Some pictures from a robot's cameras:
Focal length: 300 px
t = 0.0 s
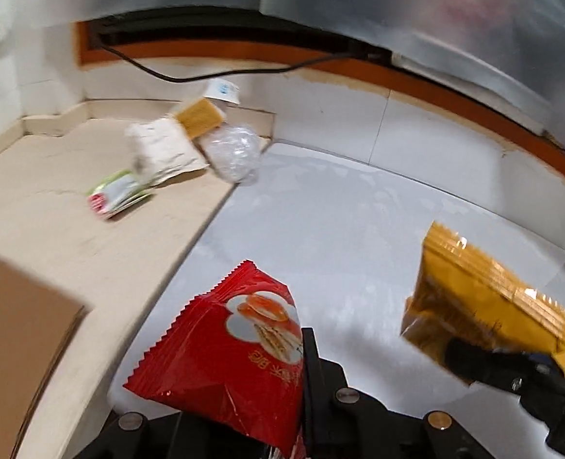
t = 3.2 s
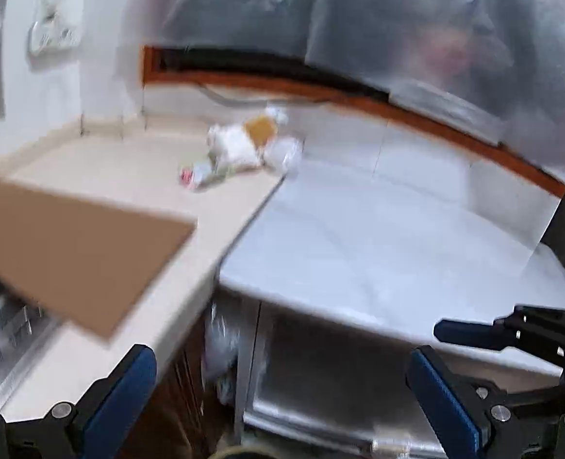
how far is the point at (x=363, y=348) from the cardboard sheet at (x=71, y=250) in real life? 34.9cm
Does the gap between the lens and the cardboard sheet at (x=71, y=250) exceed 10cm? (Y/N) Y
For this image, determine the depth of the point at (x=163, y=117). 64.1cm
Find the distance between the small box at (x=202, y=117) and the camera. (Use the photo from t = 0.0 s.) 32.3cm
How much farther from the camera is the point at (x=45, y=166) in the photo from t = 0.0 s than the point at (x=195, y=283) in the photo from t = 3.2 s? 9.7cm
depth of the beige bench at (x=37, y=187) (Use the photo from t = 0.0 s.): 31.5cm
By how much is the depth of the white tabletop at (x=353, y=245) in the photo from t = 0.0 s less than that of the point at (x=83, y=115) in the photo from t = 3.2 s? 31.4cm
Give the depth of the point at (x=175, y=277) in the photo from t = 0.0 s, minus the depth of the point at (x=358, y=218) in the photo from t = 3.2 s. -17.8cm
